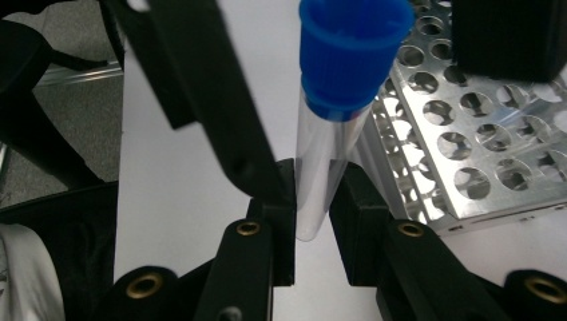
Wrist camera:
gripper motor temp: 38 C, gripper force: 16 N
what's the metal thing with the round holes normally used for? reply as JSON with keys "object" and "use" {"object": "metal tube rack", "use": "holding test tubes upright"}
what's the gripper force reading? 16 N
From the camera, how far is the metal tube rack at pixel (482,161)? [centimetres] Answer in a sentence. I'd say 16.1 cm.
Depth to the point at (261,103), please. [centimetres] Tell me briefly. Maybe 27.8 cm.
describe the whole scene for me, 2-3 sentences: A black gripper has its fingers on either side of a clear, blue-capped tube over a white tabletop. A shiny metal rack with rows of round holes sits on the right. Dark objects and a grey floor are visible beyond the table on the left.
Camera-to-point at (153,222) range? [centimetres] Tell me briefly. 23.6 cm.
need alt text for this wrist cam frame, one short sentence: A black gripper around a clear tube with a blue cap, above a white table.
